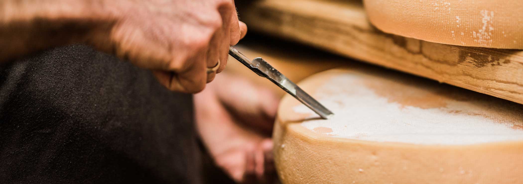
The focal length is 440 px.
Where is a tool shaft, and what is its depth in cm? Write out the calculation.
Position in the image: (280, 82)
Endpoints: (229, 47), (330, 115)
Size in pixels = √((330 - 229)² + (115 - 47)²) = 122 px
Real size ≈ 11.5 cm
Distance = focal length × real size / size in pixels = 440 × 11.5 / 122 = 41.5 cm
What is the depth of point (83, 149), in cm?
43.9
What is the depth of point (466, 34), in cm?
37.0
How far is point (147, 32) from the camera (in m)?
0.310
